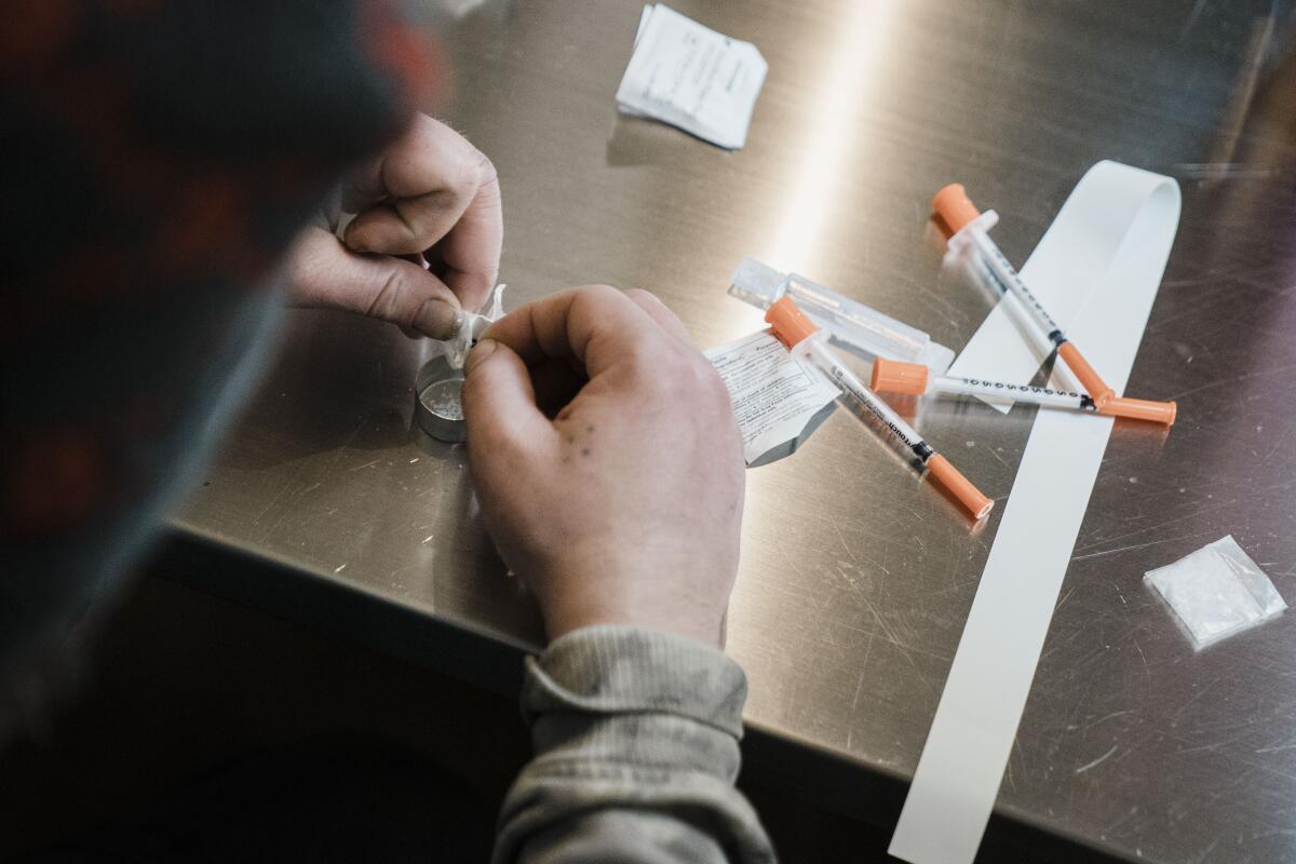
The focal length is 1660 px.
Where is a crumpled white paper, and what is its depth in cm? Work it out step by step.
Position in the image: (770, 394)
Endpoints: (744, 337), (795, 448)
Size in pixels = √((795 − 744)² + (448 − 337)²) = 122 px
True size ≈ 5.0 cm
Depth = focal length × true size / size in pixels = 1660 × 5.0 / 122 = 68.0 cm
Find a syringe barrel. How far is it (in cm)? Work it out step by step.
Position in the image: (1012, 393)
Endpoints: (932, 381), (1093, 403)
Size in pixels = √((1093 − 932)² + (403 − 381)²) = 162 px
True size ≈ 6.8 cm
Depth = focal length × true size / size in pixels = 1660 × 6.8 / 162 = 69.7 cm
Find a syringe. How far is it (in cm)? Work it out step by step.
Position in the image: (1013, 391)
Endpoints: (874, 374), (1174, 413)
Size in pixels = √((1174 − 874)² + (413 − 374)²) = 303 px
True size ≈ 12.7 cm
Depth = focal length × true size / size in pixels = 1660 × 12.7 / 303 = 69.6 cm
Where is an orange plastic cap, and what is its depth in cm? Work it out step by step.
Position in the image: (1141, 409)
Endpoints: (1101, 407), (1175, 414)
Size in pixels = √((1175 − 1101)² + (414 − 407)²) = 74 px
True size ≈ 3.2 cm
Depth = focal length × true size / size in pixels = 1660 × 3.2 / 74 = 71.8 cm
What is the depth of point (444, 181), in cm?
61.5
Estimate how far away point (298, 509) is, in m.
0.624
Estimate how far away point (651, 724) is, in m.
0.533
